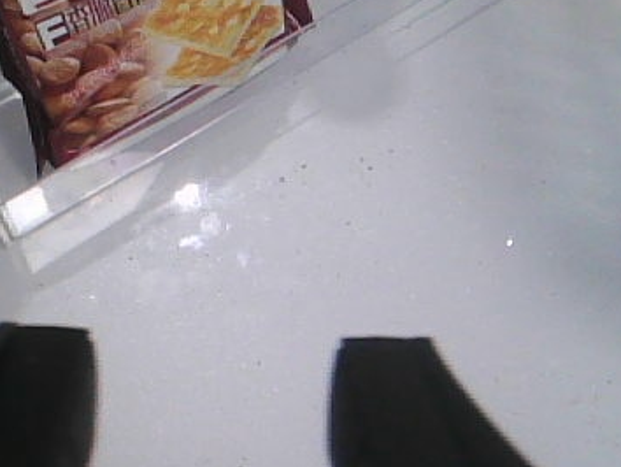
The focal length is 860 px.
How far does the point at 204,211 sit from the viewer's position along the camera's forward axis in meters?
0.379

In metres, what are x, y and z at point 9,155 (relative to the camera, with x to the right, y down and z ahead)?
(-0.139, -0.036, 0.386)

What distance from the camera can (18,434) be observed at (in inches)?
3.56

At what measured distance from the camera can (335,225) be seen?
0.381 meters

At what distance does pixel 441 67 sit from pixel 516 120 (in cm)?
4.5

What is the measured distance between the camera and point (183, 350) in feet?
1.141

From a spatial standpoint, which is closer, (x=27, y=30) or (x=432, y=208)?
(x=27, y=30)

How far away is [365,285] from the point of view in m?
0.368

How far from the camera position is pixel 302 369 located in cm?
34.8

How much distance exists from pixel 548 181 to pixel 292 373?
0.490 ft

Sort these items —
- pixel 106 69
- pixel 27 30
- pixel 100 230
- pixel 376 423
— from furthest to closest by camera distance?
pixel 100 230
pixel 106 69
pixel 27 30
pixel 376 423

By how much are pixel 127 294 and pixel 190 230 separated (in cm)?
4.0

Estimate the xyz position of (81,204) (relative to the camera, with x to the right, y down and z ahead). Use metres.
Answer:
(-0.102, -0.013, 0.376)

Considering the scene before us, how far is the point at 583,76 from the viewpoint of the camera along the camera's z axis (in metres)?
0.434

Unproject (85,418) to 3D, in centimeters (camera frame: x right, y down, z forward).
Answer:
(-2.7, 2.2, 10.4)

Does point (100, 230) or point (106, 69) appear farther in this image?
point (100, 230)

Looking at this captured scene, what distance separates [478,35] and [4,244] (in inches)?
9.98

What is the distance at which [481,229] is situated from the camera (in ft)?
1.268

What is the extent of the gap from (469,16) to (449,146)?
84 mm

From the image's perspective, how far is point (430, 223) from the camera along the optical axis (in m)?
0.386

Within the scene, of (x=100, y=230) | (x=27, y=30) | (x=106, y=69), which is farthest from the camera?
(x=100, y=230)

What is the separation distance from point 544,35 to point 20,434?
0.403 meters
